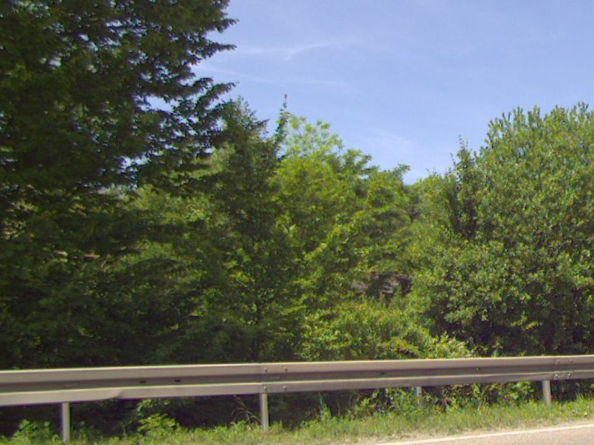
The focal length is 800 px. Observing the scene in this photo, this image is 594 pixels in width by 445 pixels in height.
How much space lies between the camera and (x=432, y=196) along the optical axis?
23.3 m

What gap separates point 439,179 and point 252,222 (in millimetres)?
10475

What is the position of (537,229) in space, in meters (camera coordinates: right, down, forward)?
(6.13, 0.13, 19.80)

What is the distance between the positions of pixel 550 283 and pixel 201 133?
35.0ft

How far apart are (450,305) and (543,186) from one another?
3.88 meters

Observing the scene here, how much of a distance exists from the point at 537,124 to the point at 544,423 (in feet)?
54.0

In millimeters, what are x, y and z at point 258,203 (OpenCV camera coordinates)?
(-540, -269, 12694)

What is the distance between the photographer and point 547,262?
19083mm

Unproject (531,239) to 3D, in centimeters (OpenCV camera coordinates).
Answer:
(596, 38, 1968)

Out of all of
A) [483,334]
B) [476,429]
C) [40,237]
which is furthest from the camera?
[483,334]

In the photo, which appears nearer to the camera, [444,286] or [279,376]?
[279,376]

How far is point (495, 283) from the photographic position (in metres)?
19.8

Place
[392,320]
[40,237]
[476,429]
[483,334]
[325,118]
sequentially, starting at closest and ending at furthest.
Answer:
[476,429] → [40,237] → [392,320] → [483,334] → [325,118]

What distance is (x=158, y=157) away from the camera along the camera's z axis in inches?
461

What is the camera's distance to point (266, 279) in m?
12.4

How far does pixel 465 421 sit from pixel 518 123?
1552 centimetres

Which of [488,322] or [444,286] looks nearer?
[488,322]

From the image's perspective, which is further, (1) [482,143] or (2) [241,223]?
(1) [482,143]

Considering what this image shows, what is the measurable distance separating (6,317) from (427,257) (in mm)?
13756

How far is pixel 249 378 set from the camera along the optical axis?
849 centimetres

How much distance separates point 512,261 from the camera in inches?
781

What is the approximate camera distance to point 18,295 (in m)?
11.3

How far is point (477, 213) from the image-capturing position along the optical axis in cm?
2090
